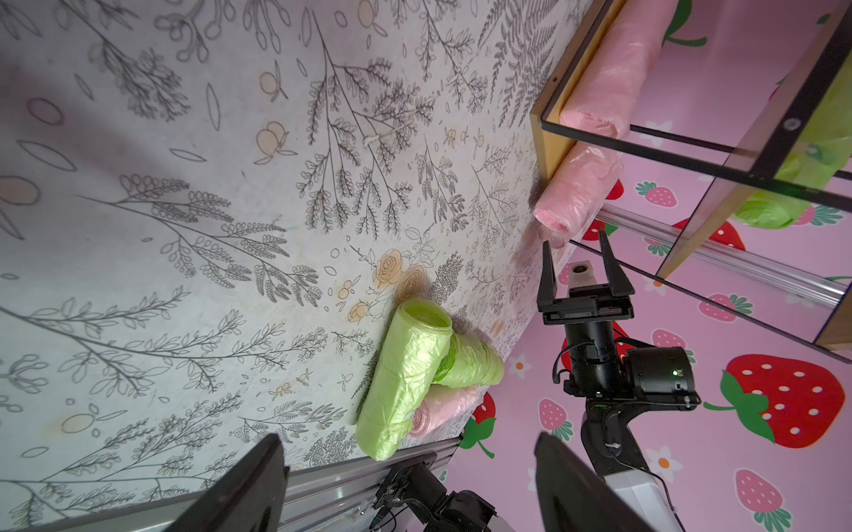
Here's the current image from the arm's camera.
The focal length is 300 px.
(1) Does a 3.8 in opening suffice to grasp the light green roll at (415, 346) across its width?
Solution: yes
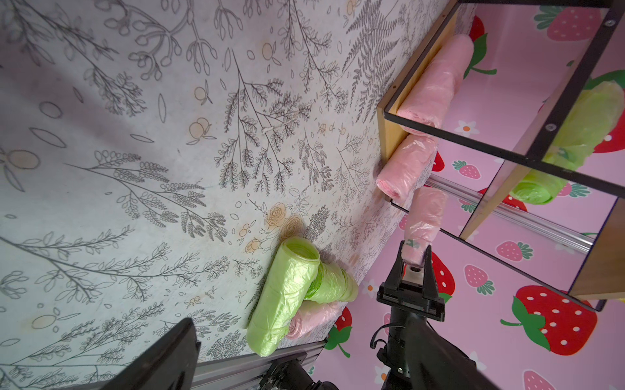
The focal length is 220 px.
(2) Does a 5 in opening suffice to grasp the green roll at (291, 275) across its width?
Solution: yes
